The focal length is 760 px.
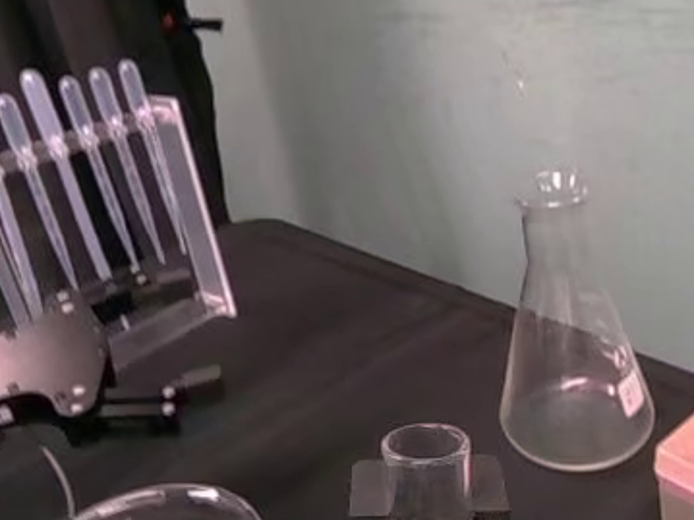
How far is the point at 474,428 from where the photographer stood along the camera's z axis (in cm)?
46.6

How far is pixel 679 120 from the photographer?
27.99 inches

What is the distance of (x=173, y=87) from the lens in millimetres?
968

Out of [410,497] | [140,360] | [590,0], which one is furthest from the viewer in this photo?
[590,0]

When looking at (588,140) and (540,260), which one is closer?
(540,260)

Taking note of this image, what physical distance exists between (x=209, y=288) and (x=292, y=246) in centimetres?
13.7

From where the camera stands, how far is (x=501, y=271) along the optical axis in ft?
3.397

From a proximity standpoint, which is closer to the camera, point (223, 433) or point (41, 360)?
point (41, 360)

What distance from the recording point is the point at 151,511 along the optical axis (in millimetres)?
284

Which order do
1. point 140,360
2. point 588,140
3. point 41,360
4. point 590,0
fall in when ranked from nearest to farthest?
point 41,360, point 140,360, point 590,0, point 588,140

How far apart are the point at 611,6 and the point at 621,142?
0.140m

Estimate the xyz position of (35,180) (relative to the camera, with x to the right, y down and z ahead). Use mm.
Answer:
(-224, -58, 554)

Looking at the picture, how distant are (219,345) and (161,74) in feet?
1.505

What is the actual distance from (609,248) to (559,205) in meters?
0.520

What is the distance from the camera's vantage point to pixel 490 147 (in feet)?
3.120

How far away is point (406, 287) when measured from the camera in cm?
65.0

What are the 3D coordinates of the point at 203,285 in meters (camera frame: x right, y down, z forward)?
(-0.124, 0.021, 0.671)

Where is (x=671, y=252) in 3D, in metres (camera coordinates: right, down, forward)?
(0.341, -0.008, 0.784)

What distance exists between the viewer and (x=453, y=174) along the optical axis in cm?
103.3

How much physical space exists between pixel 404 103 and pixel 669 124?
0.418 meters

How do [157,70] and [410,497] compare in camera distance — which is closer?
[410,497]

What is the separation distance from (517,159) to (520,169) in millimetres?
13

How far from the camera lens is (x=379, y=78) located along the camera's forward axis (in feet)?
3.552
